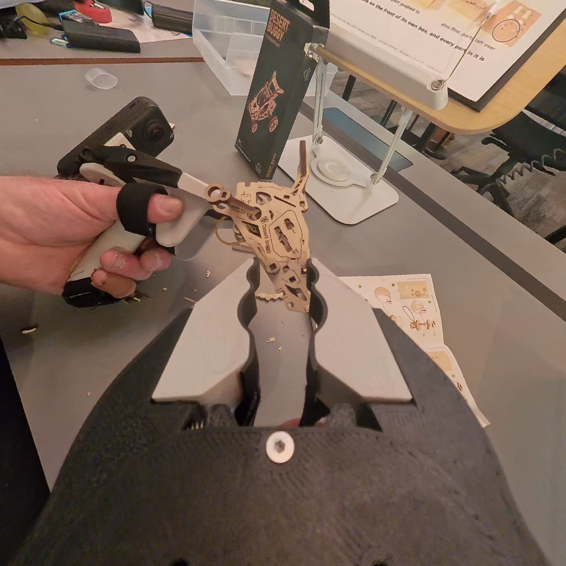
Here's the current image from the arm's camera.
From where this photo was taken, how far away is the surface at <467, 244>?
That's 0.405 m.
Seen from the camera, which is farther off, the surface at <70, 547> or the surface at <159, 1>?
the surface at <159, 1>
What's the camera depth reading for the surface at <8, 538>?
0.147 m from the camera.
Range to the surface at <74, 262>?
Looks like 0.193 m.
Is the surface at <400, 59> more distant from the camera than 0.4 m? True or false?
False
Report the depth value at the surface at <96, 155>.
Close to 0.186 m.
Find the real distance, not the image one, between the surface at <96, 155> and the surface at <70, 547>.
It comes to 0.234 m.
